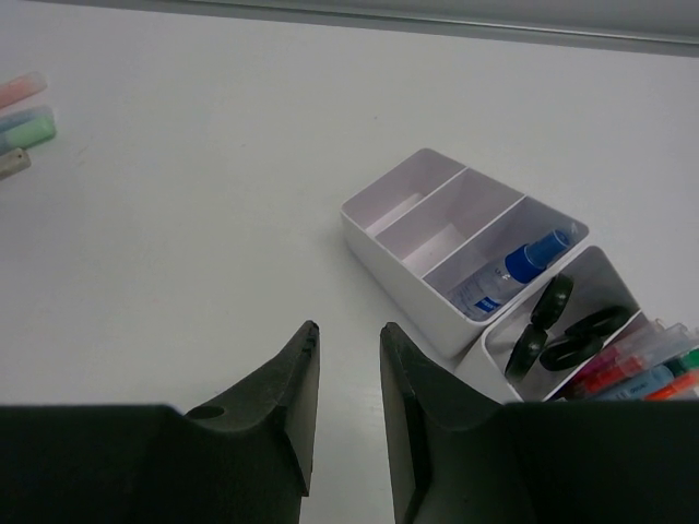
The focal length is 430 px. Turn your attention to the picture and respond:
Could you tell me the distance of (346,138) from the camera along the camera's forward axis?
447 mm

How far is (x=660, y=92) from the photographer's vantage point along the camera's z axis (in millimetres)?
445

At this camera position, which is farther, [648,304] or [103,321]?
[103,321]

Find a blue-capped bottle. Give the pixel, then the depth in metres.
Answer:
[513, 273], 0.287 metres

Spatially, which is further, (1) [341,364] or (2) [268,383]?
(1) [341,364]

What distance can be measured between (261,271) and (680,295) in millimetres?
368

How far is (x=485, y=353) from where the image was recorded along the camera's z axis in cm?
23.2

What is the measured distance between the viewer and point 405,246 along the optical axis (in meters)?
0.35

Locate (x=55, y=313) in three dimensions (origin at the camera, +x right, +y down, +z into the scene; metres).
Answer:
(-0.279, 0.046, 0.396)

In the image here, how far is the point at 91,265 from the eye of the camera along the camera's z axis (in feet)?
1.35

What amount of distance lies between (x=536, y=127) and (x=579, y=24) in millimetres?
182

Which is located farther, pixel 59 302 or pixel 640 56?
pixel 640 56

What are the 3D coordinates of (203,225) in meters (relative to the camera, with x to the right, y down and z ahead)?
(-0.148, -0.039, 0.420)

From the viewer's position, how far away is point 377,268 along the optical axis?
345 millimetres

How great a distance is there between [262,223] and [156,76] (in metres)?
0.24

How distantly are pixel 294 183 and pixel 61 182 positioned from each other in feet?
0.83

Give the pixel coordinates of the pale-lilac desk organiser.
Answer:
(404,290)

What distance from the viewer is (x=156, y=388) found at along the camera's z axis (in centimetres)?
36.4

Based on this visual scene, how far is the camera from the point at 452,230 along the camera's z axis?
37.9 centimetres
